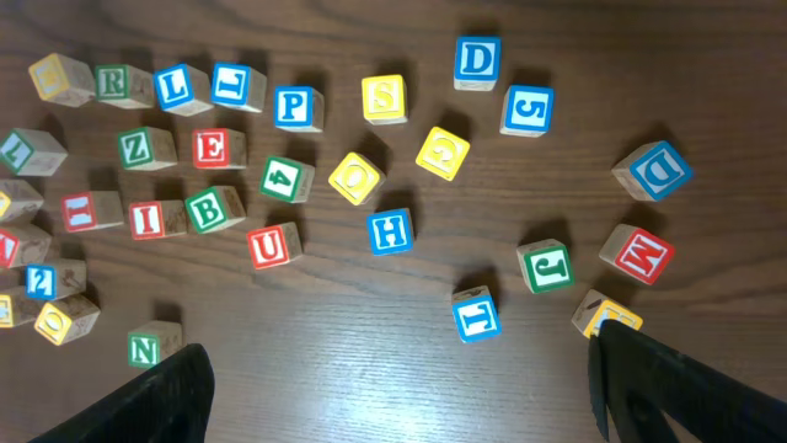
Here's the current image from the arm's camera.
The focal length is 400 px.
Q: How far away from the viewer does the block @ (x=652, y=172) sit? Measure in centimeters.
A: Its depth is about 26.7 cm.
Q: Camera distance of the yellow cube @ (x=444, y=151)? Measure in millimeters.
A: Somewhere near 286 mm.
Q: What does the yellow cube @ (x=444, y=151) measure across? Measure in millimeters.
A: Roughly 29 mm.
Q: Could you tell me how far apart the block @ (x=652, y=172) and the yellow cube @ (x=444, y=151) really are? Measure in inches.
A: Around 5.5 in, point to point.
